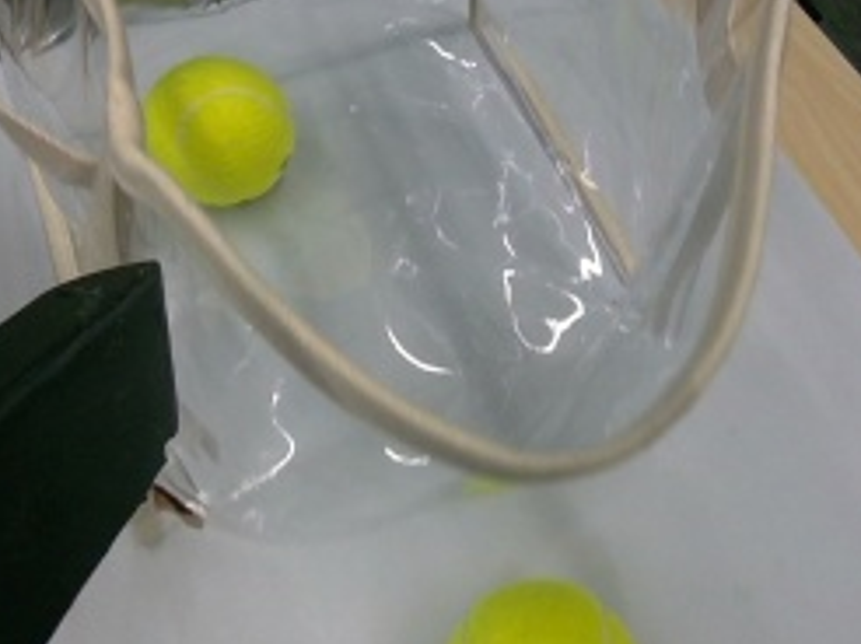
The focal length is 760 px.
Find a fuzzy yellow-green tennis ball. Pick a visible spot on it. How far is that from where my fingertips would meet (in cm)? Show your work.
Where the fingertips would meet: at (534, 299), depth ≈ 11.2 cm
Fuzzy yellow-green tennis ball: at (222, 127), depth ≈ 32.4 cm
Ahead = object depth − fingertip depth = 32.4 − 11.2 = 21.2 cm
Right of the fingertips ≈ -11.6 cm
Down from the fingertips ≈ -5.8 cm
Total distance = √(ahead² + right² + down²) = √(21.2² + (-11.6)² + (-5.8)²) = 24.9 cm
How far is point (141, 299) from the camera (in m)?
0.076
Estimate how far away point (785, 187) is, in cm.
39.6
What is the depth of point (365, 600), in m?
0.287
